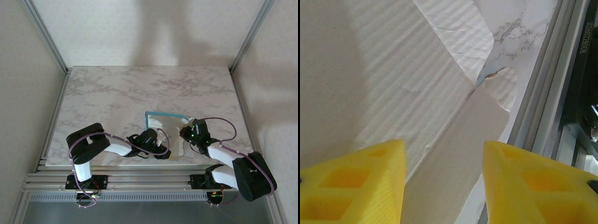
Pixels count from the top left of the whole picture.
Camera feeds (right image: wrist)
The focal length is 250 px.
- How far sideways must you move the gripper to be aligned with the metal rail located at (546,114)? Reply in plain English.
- Close to 7.6 centimeters right.
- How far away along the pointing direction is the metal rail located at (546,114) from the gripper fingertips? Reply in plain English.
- That'd be 8.2 centimeters.
